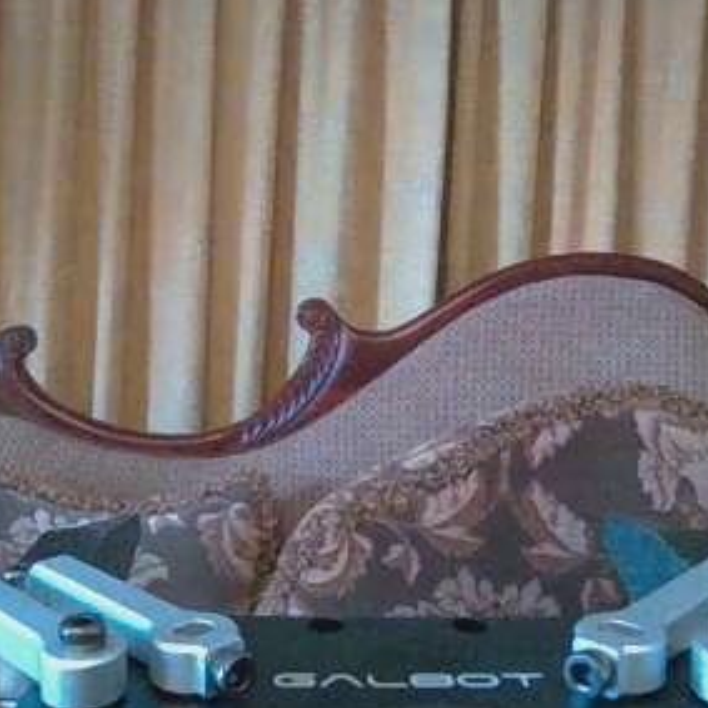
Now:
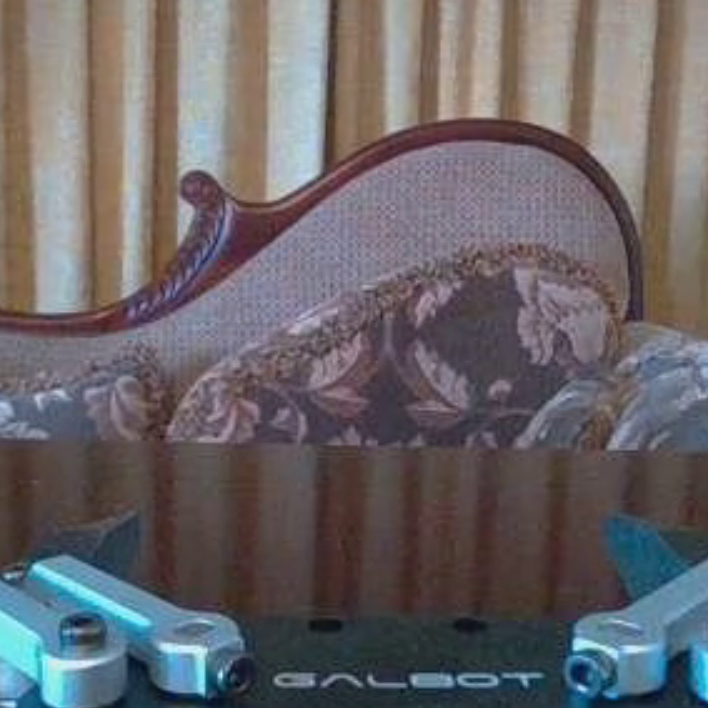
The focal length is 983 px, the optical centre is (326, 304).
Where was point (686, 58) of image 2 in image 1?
out of view
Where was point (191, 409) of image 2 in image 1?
[303, 540]
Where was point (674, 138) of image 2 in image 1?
out of view
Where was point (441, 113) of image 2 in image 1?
[556, 245]
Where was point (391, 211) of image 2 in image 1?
[507, 344]
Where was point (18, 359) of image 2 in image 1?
[134, 479]
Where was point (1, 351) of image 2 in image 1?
[118, 471]
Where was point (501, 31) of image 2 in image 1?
[617, 160]
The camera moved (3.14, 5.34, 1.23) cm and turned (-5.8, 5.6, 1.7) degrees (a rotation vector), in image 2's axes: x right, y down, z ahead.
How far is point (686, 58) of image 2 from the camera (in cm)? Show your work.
Same point in image 1: out of view, so can't triangulate
Depth by eye ~ 232.8 cm
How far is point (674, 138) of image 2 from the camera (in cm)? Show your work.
Same point in image 1: out of view, so can't triangulate
Depth by eye ~ 235.3 cm
